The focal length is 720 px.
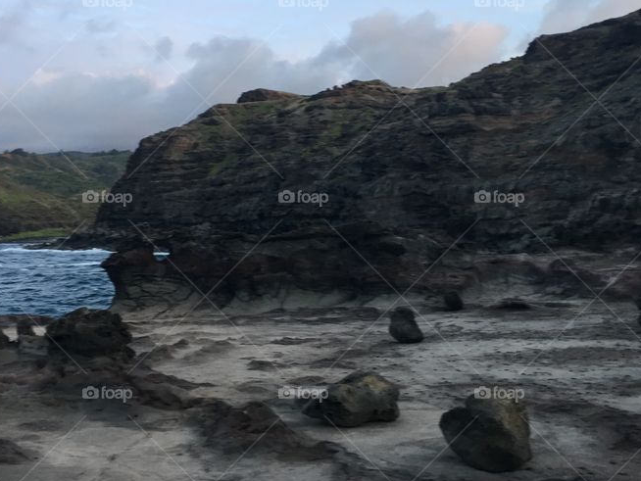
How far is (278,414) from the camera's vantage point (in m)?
15.3

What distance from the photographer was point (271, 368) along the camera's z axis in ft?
65.1

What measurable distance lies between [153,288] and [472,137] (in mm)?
34025

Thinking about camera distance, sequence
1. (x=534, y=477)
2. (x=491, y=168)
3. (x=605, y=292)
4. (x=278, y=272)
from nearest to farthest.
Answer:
1. (x=534, y=477)
2. (x=605, y=292)
3. (x=278, y=272)
4. (x=491, y=168)

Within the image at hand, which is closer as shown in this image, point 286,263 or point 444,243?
point 286,263

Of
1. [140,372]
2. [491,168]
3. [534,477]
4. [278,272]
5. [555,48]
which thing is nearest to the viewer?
[534,477]

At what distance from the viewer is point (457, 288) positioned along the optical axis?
31582 millimetres

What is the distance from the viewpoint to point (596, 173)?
4816 centimetres

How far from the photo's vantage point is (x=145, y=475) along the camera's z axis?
11691 millimetres

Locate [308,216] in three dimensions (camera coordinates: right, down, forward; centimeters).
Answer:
(-114, -213, 6560)

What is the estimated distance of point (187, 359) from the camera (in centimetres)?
2151

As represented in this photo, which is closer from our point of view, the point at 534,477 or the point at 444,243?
the point at 534,477

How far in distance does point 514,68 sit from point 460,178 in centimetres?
1844

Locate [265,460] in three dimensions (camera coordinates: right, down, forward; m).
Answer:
(-0.96, 3.80, 12.25)

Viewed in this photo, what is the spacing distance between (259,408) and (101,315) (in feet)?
27.3

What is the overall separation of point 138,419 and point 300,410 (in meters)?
3.46

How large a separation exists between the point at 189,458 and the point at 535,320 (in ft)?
54.0

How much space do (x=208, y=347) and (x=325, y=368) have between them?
16.8ft

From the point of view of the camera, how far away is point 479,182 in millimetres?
53814

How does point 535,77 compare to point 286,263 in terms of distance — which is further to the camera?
point 535,77

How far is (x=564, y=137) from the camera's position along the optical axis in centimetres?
5233

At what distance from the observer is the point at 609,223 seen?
141 ft

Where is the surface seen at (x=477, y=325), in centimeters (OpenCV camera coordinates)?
(554, 302, 2562)
